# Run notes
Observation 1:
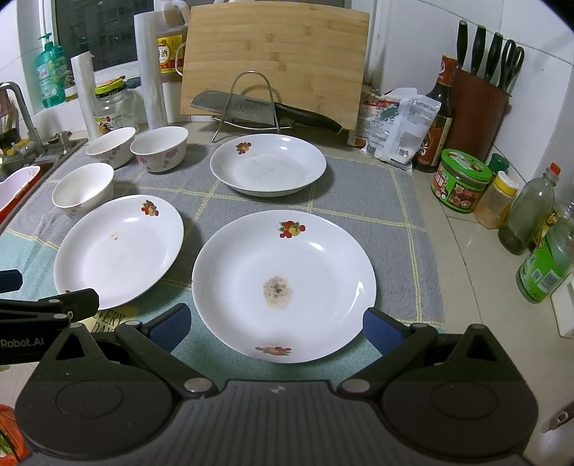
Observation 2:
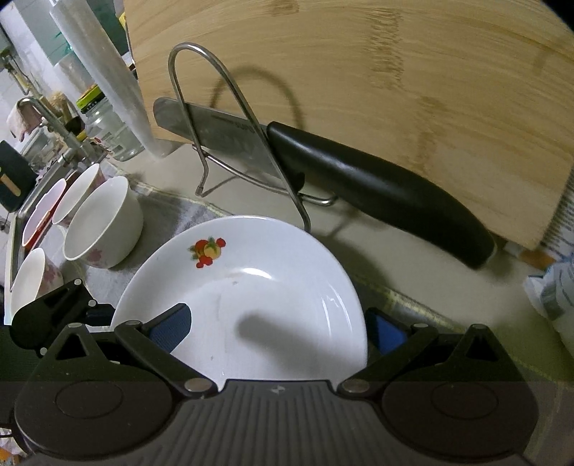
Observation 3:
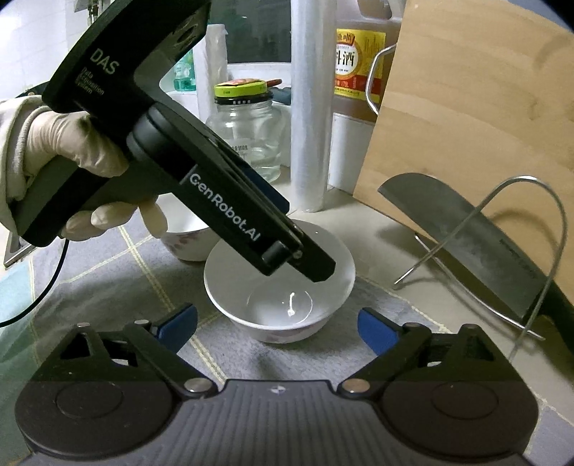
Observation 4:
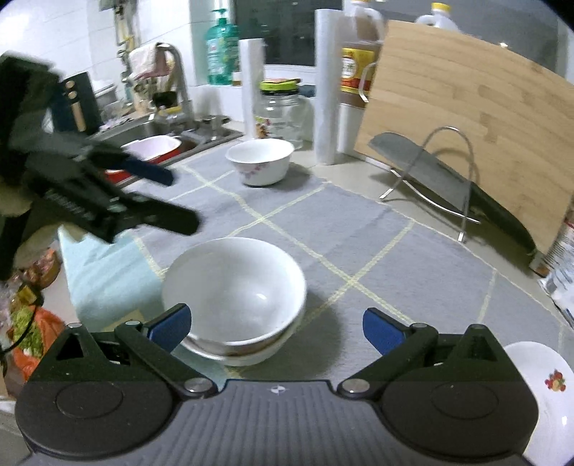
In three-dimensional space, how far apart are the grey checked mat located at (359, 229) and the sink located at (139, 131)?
1001 mm
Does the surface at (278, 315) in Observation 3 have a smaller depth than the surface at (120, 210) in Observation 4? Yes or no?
No
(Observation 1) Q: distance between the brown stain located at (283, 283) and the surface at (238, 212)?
134 mm
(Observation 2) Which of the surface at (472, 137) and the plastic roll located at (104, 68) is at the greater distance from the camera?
The plastic roll located at (104, 68)
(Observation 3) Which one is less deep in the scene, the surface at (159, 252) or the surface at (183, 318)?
The surface at (183, 318)
